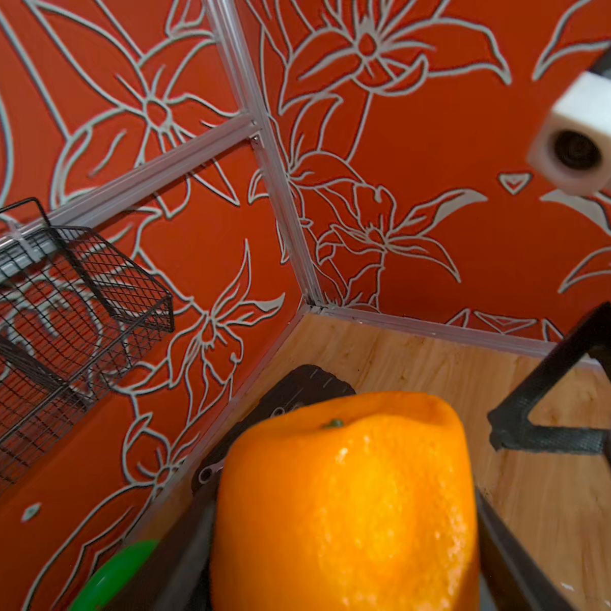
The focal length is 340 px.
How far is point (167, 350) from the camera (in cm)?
55.3
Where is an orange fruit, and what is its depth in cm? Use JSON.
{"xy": [343, 502], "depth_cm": 6.7}
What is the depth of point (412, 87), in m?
0.496
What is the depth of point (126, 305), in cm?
47.8
